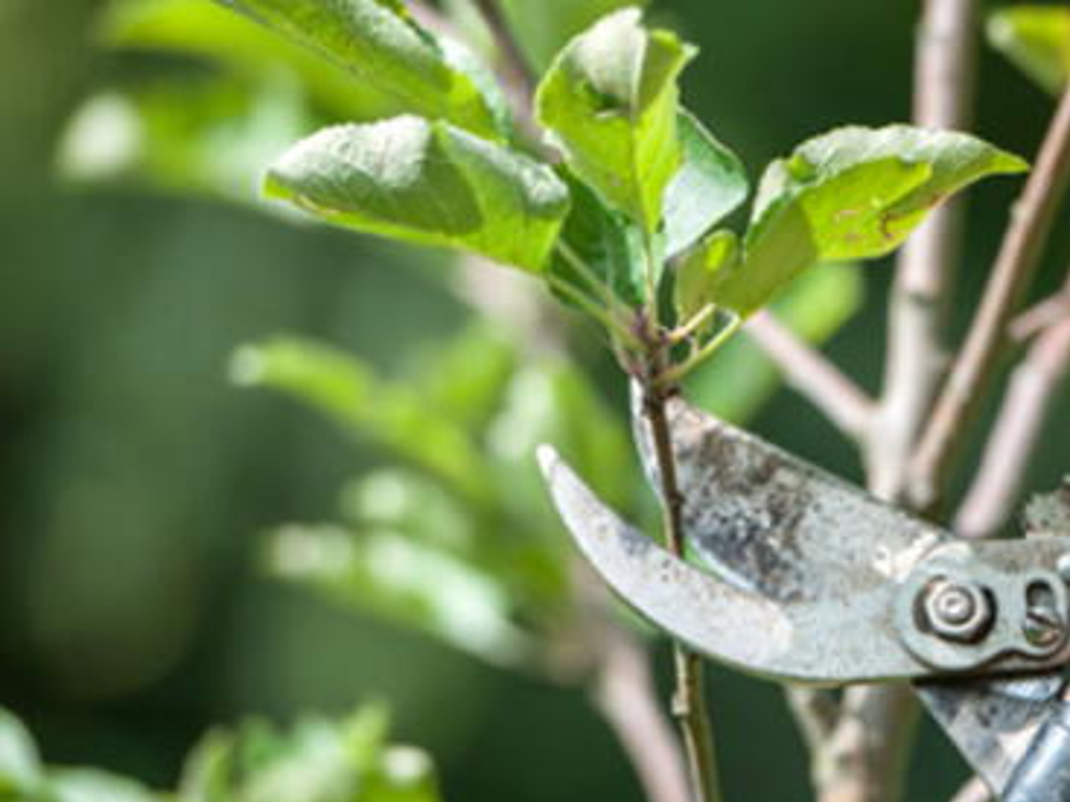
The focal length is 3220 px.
The Euclidean distance from the curved blade at [727, 605] to the green leaf at [427, 188] measures 8.9 centimeters.
The depth of the green leaf at [427, 188] is 44.3 centimeters.
